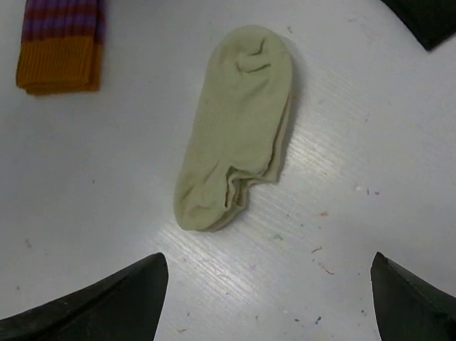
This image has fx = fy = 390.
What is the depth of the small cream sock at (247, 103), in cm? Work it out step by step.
Physical span ≈ 15.6 cm
Edges: (214, 228), (267, 28)
Apparent span = √((267 − 214)² + (228 − 28)²) = 207 px
Distance from the camera = focal length × physical span ÷ apparent span = 390 × 15.6 ÷ 207 = 29.4 cm
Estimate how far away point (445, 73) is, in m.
0.278
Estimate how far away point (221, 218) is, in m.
0.292
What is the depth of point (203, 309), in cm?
30.5
